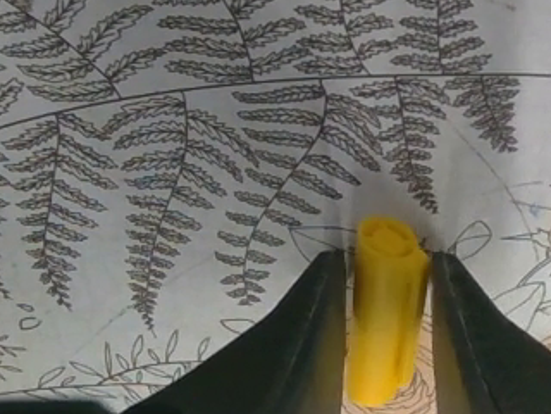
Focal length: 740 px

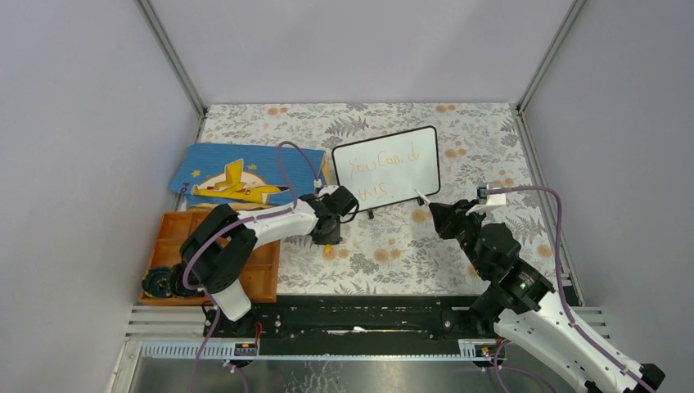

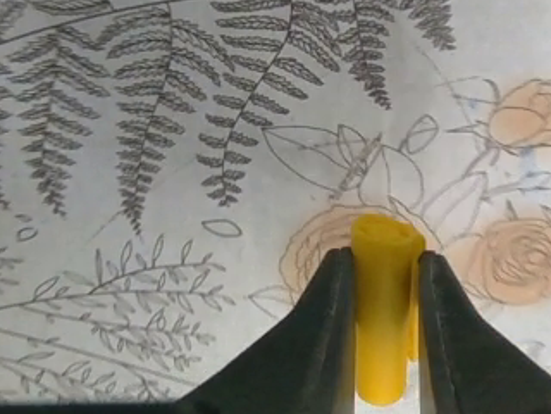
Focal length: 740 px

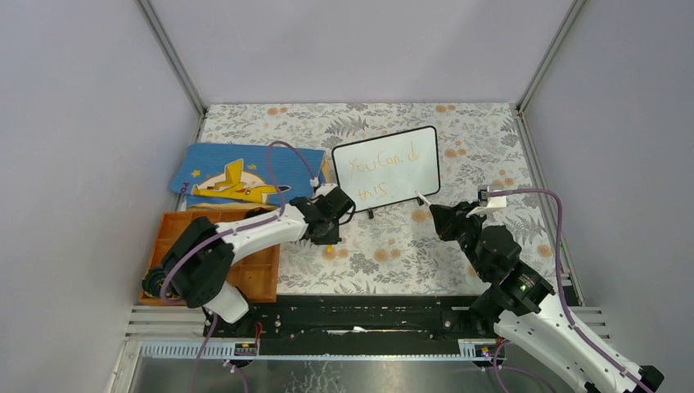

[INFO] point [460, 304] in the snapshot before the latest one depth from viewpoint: 10.9 cm.
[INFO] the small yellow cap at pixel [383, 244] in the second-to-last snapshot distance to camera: 13.9 cm.
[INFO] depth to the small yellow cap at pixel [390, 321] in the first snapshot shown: 14.7 cm.
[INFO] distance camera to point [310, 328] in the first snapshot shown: 10.2 cm.
